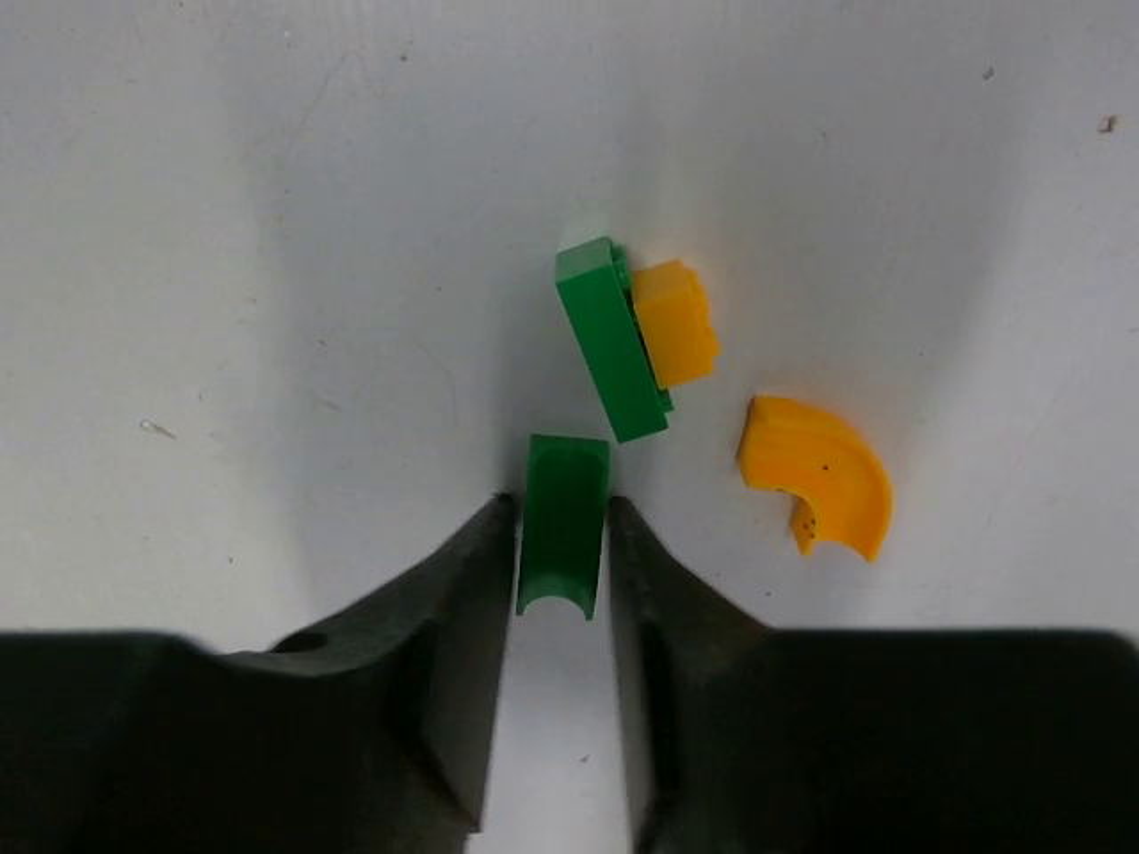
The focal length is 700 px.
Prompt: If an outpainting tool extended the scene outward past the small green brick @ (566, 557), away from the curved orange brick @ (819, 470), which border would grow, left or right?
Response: left

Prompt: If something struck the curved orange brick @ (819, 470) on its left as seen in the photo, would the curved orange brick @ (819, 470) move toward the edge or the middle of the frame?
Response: the edge

